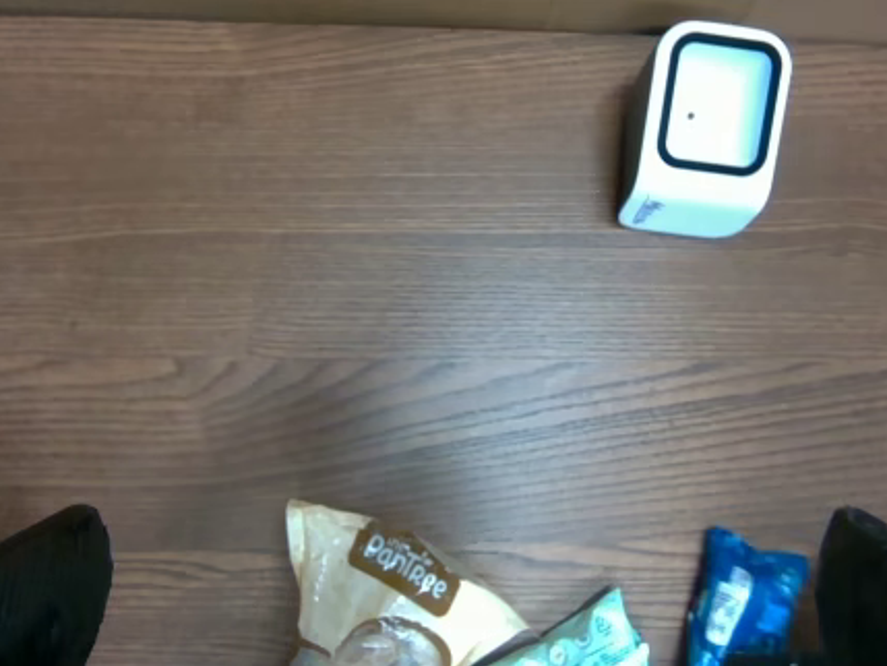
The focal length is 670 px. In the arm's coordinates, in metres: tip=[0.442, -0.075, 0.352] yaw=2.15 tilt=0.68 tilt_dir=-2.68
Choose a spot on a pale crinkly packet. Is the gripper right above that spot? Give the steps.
Pale crinkly packet: at (402, 619)
Going straight down, the gripper lands at: (401, 478)
Gap right in the image ≈ 0.001 m
Gap up in the image ≈ -0.077 m
Image right, in the arm's axes = (cos(yaw), sin(yaw)) = (cos(2.15), sin(2.15)) = (-0.547, 0.837)
Image up, in the arm's axes = (-sin(yaw), cos(yaw)) = (-0.837, -0.547)
Move = gap right · image right + gap up · image up = 0.001 · (-0.547, 0.837) + (-0.077) · (-0.837, -0.547) = (0.064, 0.043) m
Goal = tip + move = (0.442, -0.075) + (0.064, 0.043) = (0.506, -0.032) m
Distance to move = √(0.064² + 0.043²) = 0.077 m
Lined up (within 0.02 m)? 0.077 ≥ 0.02, so no
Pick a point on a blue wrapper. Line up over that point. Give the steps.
Blue wrapper: at (743, 613)
Going straight down, the gripper lands at: (401, 478)
Gap right in the image ≈ 0.217 m
Gap up in the image ≈ -0.082 m
Image right, in the arm's axes = (cos(yaw), sin(yaw)) = (cos(2.15), sin(2.15)) = (-0.547, 0.837)
Image up, in the arm's axes = (-sin(yaw), cos(yaw)) = (-0.837, -0.547)
Move = gap right · image right + gap up · image up = 0.217 · (-0.547, 0.837) + (-0.082) · (-0.837, -0.547) = (-0.050, 0.226) m
Goal = tip + move = (0.442, -0.075) + (-0.050, 0.226) = (0.392, 0.151) m
Distance to move = √((-0.050)² + 0.226²) = 0.231 m
Lined up already (within 0.02 m)? 0.231 ≥ 0.02, so no
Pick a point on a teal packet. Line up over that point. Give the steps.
Teal packet: at (590, 648)
Going straight down, the gripper lands at: (401, 478)
Gap right in the image ≈ 0.115 m
Gap up in the image ≈ -0.099 m
Image right, in the arm's axes = (cos(yaw), sin(yaw)) = (cos(2.15), sin(2.15)) = (-0.547, 0.837)
Image up, in the arm's axes = (-sin(yaw), cos(yaw)) = (-0.837, -0.547)
Move = gap right · image right + gap up · image up = 0.115 · (-0.547, 0.837) + (-0.099) · (-0.837, -0.547) = (0.020, 0.150) m
Goal = tip + move = (0.442, -0.075) + (0.020, 0.150) = (0.462, 0.075) m
Distance to move = √(0.020² + 0.150²) = 0.151 m
Lined up already (within 0.02 m)? 0.151 ≥ 0.02, so no
